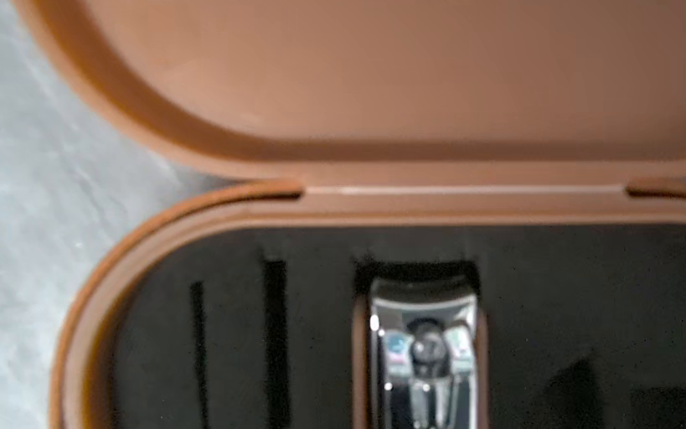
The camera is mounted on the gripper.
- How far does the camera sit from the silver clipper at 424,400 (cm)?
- 6.4 cm
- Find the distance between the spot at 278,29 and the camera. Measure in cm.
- 6.9 cm
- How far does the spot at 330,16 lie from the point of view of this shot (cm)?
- 6.9 cm
